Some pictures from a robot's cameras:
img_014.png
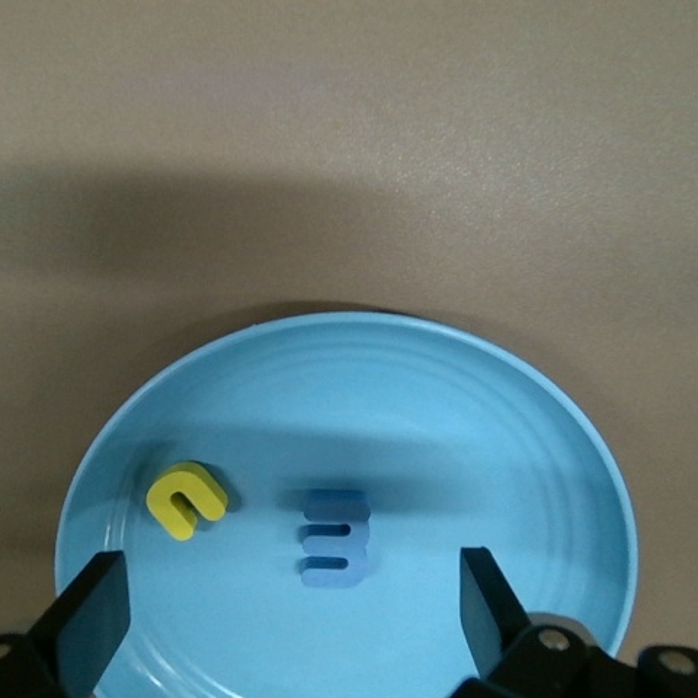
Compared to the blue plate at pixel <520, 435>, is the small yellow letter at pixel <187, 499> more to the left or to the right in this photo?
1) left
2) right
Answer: 1
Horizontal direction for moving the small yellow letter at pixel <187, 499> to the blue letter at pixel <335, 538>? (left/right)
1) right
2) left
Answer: 1
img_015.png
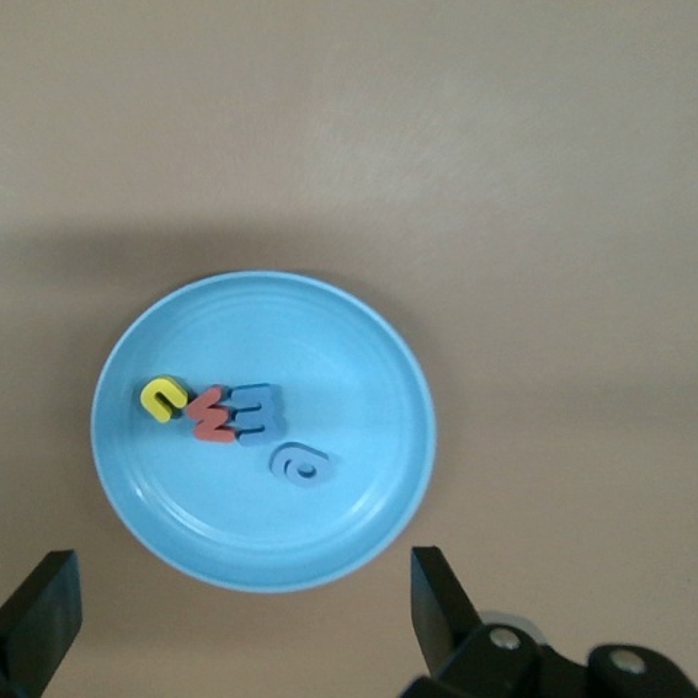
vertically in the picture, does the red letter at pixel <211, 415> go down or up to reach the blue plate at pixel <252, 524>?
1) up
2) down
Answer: 2
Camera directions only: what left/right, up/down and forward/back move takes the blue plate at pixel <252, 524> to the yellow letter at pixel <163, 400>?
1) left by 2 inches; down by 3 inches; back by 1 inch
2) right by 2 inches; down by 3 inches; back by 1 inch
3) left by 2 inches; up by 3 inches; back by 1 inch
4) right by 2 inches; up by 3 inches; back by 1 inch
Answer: 3
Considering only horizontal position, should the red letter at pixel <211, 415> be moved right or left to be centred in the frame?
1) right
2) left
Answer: 1
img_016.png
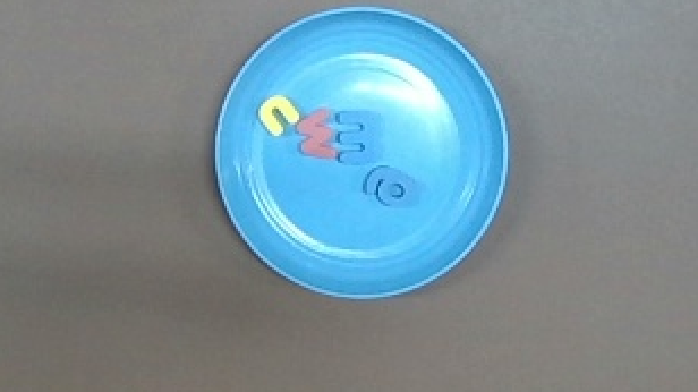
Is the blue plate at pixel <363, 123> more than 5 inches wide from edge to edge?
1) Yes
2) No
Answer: 1
